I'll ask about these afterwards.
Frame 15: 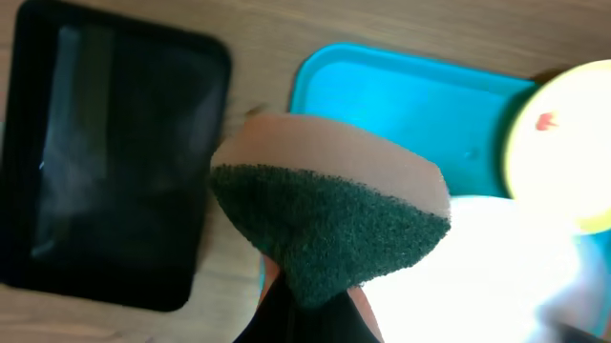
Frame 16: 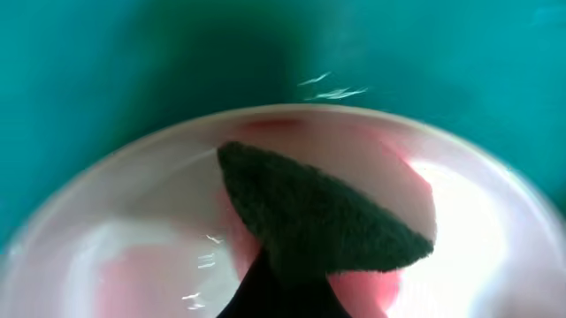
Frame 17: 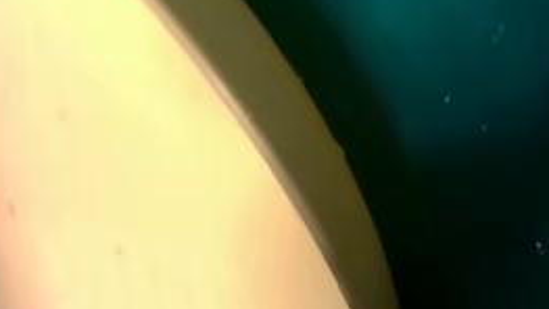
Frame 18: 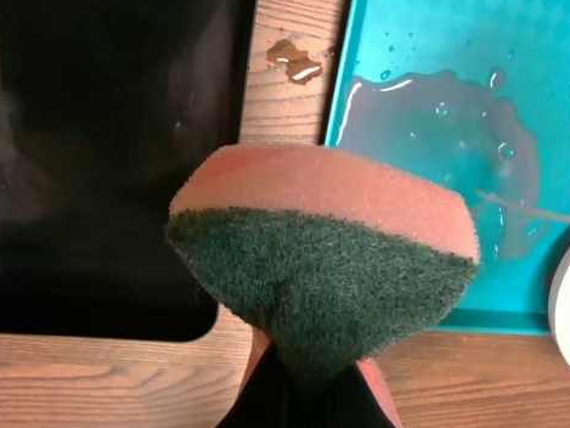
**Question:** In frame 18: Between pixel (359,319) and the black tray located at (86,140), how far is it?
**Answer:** About 10.4 inches

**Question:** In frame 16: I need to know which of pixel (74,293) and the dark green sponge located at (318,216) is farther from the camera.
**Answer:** Pixel (74,293)

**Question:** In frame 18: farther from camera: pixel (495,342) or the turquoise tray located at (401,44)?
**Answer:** Pixel (495,342)

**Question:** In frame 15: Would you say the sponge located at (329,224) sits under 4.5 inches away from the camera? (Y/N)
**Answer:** Y

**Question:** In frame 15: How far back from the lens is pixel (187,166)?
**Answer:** About 12.8 inches

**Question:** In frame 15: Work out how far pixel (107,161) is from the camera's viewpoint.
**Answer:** About 12.6 inches

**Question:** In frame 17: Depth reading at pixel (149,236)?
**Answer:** About 4.7 inches

